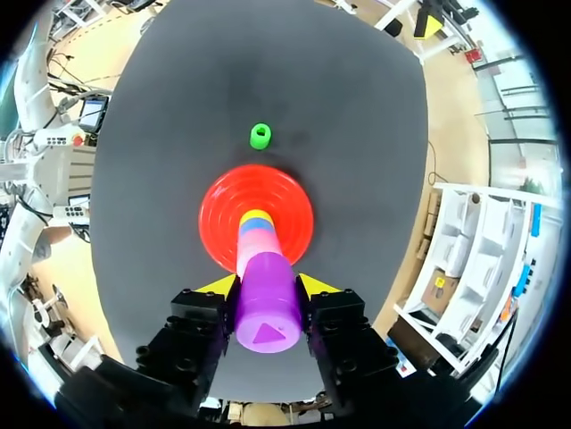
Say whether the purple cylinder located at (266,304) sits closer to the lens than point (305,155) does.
Yes
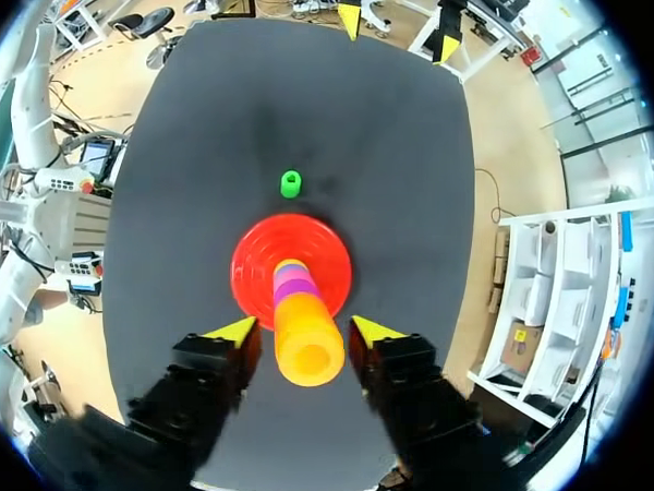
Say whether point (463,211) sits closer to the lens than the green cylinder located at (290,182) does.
No
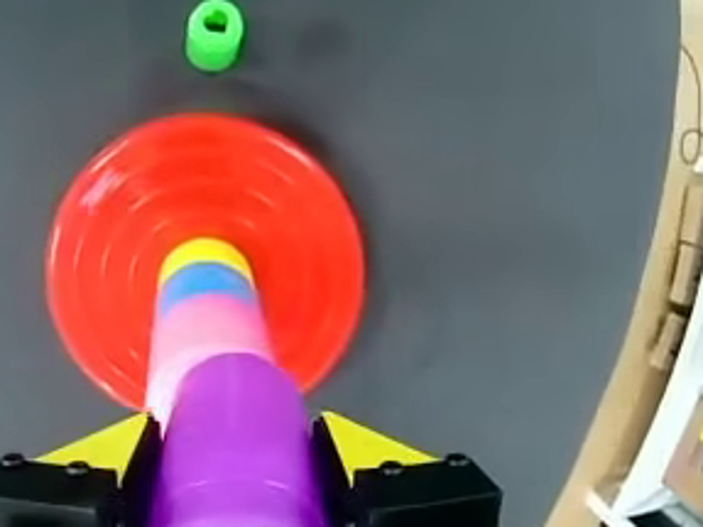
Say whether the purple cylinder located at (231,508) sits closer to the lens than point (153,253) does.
Yes
